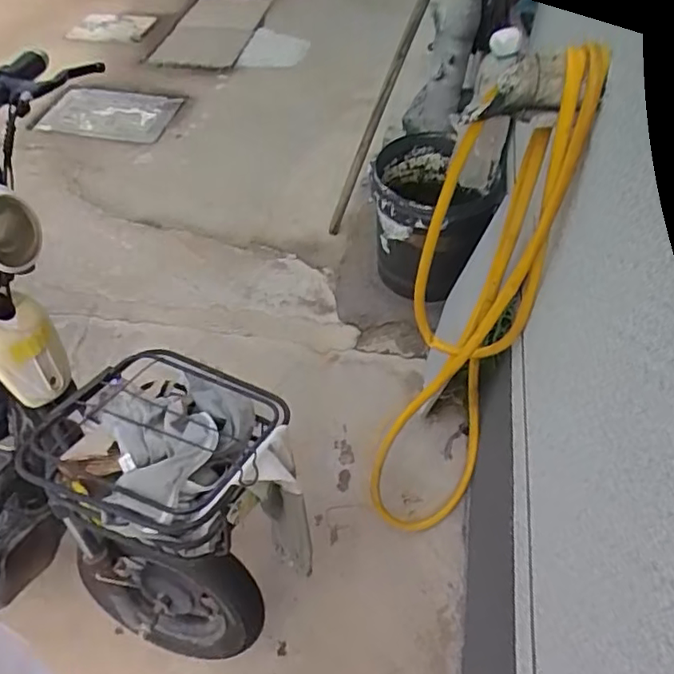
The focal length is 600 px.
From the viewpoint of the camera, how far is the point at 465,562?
1.365m

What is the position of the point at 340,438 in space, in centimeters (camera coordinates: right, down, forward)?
(1.0, 26.9, 158.6)

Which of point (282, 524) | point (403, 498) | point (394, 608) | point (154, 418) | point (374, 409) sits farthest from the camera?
point (374, 409)

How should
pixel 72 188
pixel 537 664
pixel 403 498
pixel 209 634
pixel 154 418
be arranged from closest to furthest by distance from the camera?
1. pixel 537 664
2. pixel 154 418
3. pixel 209 634
4. pixel 403 498
5. pixel 72 188

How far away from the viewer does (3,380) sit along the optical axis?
838mm

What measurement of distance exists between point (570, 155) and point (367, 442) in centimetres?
91.3

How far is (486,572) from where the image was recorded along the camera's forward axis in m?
1.313

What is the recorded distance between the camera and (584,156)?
0.871 meters

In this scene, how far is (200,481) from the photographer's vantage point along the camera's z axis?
831 mm

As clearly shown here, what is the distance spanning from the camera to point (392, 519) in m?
1.438

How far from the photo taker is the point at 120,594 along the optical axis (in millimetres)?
1042

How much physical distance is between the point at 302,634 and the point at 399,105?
4.982 feet

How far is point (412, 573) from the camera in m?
1.354

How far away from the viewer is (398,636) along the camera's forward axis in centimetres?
126.4

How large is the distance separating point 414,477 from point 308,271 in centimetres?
81.6

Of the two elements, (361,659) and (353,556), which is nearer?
(361,659)

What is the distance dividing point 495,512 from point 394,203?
813 millimetres

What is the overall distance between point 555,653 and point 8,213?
0.873 m

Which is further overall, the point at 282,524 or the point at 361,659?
the point at 361,659

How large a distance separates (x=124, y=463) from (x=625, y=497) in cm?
61.3

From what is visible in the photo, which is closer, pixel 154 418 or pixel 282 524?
pixel 154 418

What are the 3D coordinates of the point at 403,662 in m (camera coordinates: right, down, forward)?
(0.138, 0.673, 1.233)

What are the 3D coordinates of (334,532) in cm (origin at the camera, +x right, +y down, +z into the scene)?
(-0.7, 46.5, 141.8)
